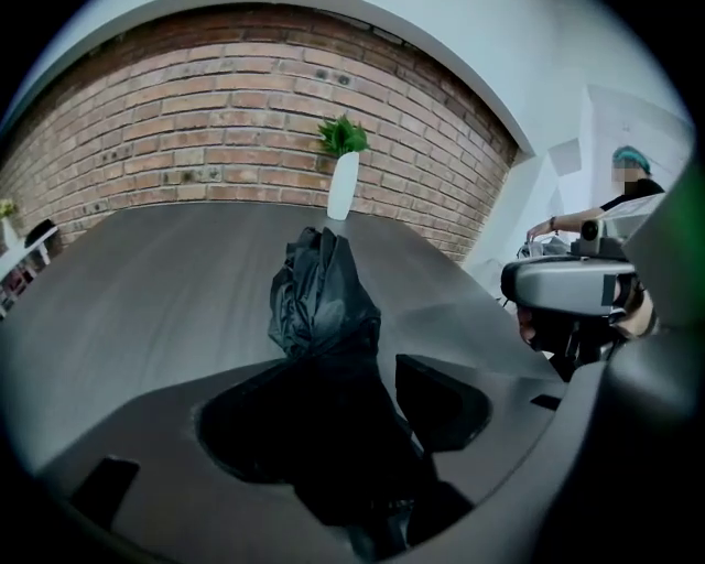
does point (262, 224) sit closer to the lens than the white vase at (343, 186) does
yes

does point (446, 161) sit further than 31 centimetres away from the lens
yes

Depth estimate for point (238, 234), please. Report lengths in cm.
around 30.9 centimetres

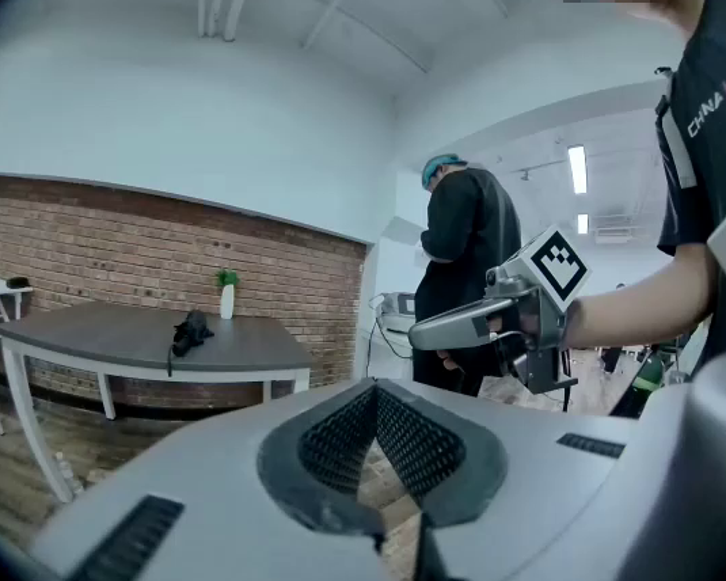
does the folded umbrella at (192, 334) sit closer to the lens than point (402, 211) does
yes

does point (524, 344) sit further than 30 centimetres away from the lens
no

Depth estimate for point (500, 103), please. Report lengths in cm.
around 89.2 centimetres

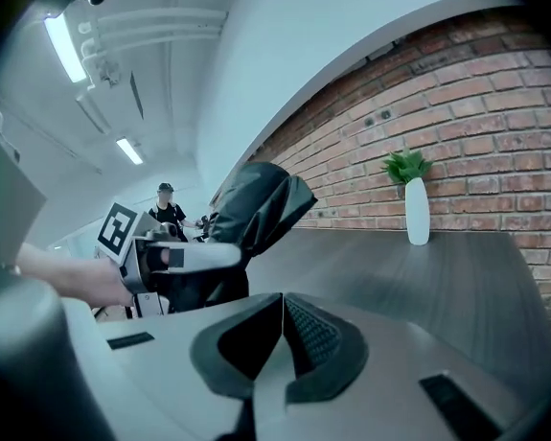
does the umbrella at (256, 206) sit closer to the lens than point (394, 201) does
yes

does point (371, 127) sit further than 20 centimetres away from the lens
yes

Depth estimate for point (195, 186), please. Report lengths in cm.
around 384.5 centimetres

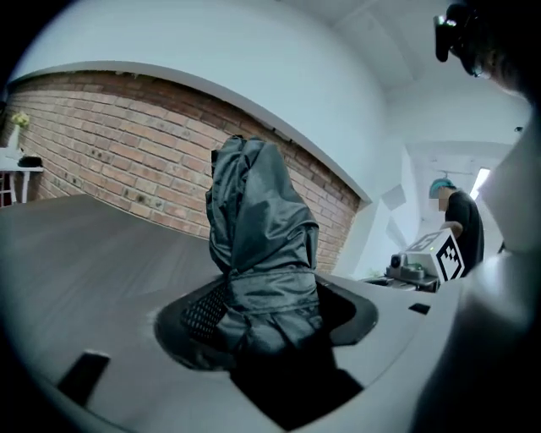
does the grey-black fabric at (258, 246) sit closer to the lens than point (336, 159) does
yes

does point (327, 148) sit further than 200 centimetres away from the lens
no

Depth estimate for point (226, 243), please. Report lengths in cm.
around 9.2 centimetres

